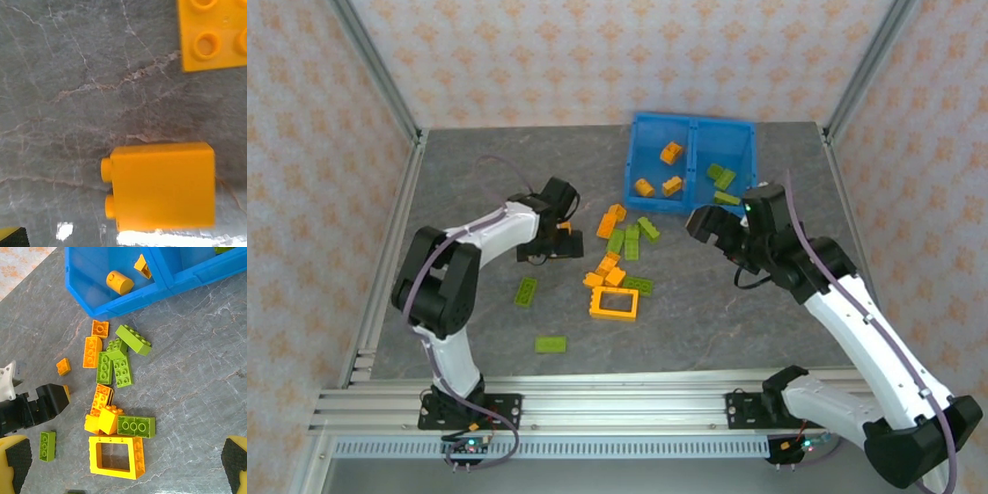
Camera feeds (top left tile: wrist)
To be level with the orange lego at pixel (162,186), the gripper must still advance 0.5 in.
